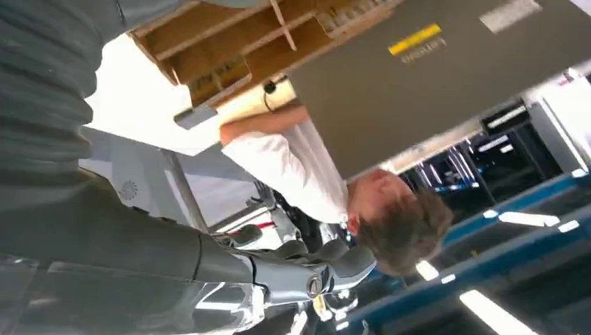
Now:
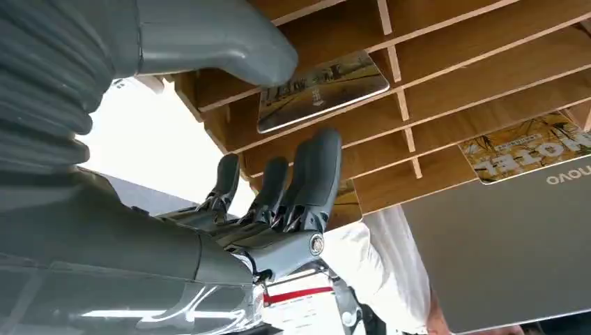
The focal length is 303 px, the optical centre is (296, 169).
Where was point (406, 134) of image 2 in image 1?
[273, 7]
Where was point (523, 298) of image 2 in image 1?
[388, 145]
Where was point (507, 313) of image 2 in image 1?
[379, 157]
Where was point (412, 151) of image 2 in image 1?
[283, 24]
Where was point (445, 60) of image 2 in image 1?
out of view
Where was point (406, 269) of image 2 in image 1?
[323, 169]
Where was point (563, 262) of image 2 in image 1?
[412, 115]
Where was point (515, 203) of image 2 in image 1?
[382, 80]
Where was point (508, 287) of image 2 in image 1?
[379, 140]
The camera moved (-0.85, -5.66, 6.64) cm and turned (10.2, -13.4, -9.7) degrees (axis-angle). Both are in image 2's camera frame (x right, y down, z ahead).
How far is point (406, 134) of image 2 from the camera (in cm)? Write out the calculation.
Match in image 1: (273, 7)
Lens distortion: small
With the camera's turn undone = (273, 7) rotated by (-10.2, 13.4, 9.7) degrees = (365, 73)
Shift in y = 73 - 134 = -61 px
Pixels from centre = 73 - 169 = -96 px
Depth = (focal length * move down - pixels from centre * move ahead) / shift = (303 * (-5.66) - (-96) * 6.64) / (-61) = (-1714.98 - (-637.44)) / (-61) = -1077.54 / (-61) = 17.7 cm
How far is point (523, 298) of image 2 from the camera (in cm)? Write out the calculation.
Match in image 1: (388, 145)
Lens distortion: small
With the camera's turn undone = (388, 145) rotated by (-10.2, 13.4, 9.7) degrees = (472, 224)
Shift in y = 224 - 298 = -74 px
Pixels from centre = 224 - 169 = 55 px
Depth = (focal length * move down - pixels from centre * move ahead) / shift = (303 * (-5.66) - 55 * 6.64) / (-74) = (-1714.98 - 365.2) / (-74) = -2080.18 / (-74) = 28.1 cm
